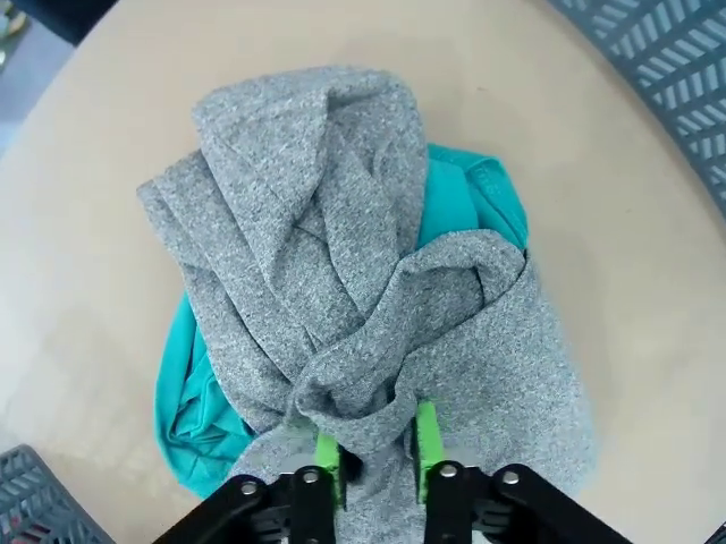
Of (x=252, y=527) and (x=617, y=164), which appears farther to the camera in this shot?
(x=617, y=164)

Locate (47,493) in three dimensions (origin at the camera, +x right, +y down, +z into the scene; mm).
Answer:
(-225, 159, 200)

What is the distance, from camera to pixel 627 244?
17.7 cm

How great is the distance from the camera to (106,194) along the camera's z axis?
0.620ft

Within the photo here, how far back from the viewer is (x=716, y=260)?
17.4 centimetres

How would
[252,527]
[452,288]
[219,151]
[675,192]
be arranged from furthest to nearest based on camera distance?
[675,192] > [452,288] > [219,151] > [252,527]

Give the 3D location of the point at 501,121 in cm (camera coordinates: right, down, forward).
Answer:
(6.6, -7.0, 17.6)

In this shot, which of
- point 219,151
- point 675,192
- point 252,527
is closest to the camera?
point 252,527

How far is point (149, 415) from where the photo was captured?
0.198 meters

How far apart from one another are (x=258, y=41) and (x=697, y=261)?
262 mm

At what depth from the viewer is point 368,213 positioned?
0.123m

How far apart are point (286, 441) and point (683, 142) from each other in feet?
0.784

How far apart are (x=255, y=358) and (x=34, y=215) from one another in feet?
0.611

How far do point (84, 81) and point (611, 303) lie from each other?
12.43 inches

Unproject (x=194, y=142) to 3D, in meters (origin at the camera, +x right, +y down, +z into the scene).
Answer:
(-0.082, -0.064, 0.184)

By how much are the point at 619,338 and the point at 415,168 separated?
14.1 cm

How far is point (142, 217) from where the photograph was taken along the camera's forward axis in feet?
0.619

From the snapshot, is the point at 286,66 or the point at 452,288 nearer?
the point at 452,288

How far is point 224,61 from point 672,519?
0.401 m

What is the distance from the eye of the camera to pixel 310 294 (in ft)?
0.404

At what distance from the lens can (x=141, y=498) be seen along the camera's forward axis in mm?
204

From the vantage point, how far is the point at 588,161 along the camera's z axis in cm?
17.5

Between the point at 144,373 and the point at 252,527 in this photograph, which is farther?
the point at 144,373
